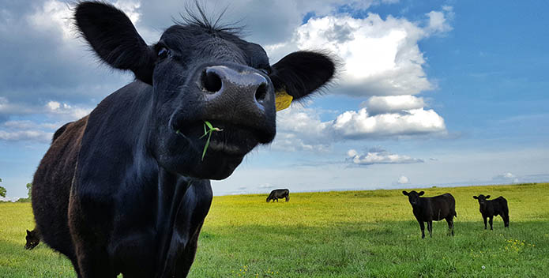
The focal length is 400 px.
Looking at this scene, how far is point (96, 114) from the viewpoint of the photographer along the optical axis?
4254mm

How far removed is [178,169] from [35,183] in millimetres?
4061

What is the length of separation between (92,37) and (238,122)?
1.77m

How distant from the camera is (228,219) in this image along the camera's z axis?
66.9 ft

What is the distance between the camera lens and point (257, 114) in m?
2.19

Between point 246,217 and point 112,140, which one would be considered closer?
point 112,140

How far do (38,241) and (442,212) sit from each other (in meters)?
13.3

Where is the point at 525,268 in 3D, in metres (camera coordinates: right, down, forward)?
(4.84, 2.50, 7.64)

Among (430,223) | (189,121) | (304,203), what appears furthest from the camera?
(304,203)

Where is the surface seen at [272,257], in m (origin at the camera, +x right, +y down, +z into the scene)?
(-0.06, 2.78, 9.27)

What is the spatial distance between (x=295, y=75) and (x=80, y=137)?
246cm

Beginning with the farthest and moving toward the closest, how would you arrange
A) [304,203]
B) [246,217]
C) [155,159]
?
[304,203]
[246,217]
[155,159]

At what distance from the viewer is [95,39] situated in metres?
3.17

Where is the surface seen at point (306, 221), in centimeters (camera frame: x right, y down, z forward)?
(155, 395, 1898)

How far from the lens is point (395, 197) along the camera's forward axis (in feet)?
136

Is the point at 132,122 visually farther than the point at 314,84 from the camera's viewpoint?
No

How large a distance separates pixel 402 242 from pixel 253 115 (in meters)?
11.1

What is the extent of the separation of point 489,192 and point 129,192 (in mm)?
48081

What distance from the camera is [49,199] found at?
4613 millimetres

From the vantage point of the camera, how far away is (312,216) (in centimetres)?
2230

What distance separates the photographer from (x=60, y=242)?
175 inches

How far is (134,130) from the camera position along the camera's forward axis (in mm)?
3354

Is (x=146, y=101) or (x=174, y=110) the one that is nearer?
(x=174, y=110)
